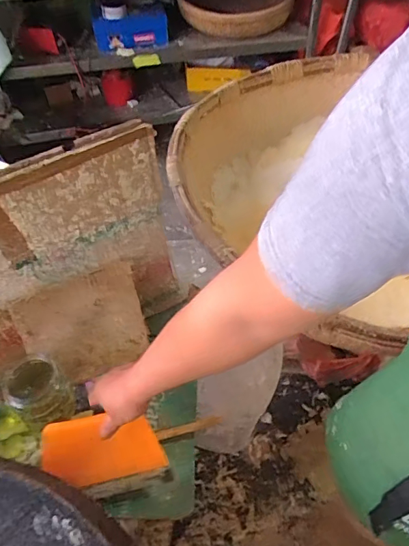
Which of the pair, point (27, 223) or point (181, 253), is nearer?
point (27, 223)

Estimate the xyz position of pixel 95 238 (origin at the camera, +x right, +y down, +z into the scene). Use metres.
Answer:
(-0.176, -0.055, 0.738)

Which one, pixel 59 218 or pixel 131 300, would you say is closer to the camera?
pixel 59 218

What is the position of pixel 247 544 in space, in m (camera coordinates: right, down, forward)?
(0.107, 0.673, 1.156)

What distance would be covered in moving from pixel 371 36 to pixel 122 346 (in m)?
1.622

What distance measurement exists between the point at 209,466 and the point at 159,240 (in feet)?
2.395

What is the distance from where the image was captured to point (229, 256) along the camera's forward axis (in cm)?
72.6

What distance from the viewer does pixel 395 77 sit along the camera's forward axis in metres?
0.210

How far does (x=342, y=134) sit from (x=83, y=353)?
712 mm

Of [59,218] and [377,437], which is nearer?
[377,437]

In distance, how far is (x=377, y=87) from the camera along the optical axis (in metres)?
0.218

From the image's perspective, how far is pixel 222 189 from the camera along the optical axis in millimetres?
1096

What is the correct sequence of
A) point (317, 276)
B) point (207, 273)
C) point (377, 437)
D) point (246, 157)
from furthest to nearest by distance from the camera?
point (207, 273)
point (246, 157)
point (377, 437)
point (317, 276)

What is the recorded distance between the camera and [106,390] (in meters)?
0.609

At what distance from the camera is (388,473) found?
0.589 m

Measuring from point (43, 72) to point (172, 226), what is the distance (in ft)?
2.598

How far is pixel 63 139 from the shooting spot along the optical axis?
2067 mm

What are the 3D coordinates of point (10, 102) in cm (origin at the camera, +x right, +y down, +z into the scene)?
(-75.9, -66.6, 177.1)

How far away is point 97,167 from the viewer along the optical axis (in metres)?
0.649

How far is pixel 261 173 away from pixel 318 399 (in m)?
0.698

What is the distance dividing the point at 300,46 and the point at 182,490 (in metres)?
1.836

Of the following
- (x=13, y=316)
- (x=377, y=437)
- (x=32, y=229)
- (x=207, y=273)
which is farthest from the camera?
(x=207, y=273)

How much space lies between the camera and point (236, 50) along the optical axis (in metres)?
1.860
